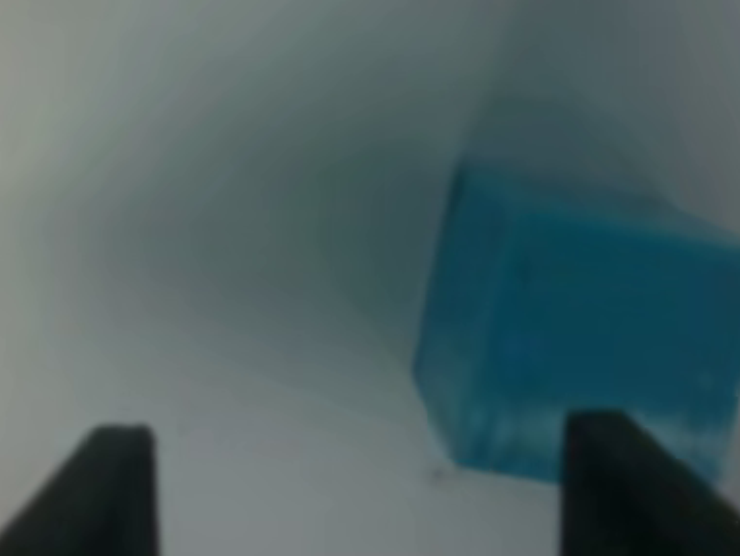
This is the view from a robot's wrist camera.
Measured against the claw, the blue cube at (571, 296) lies right.
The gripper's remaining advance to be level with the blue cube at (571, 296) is 5.1 cm.
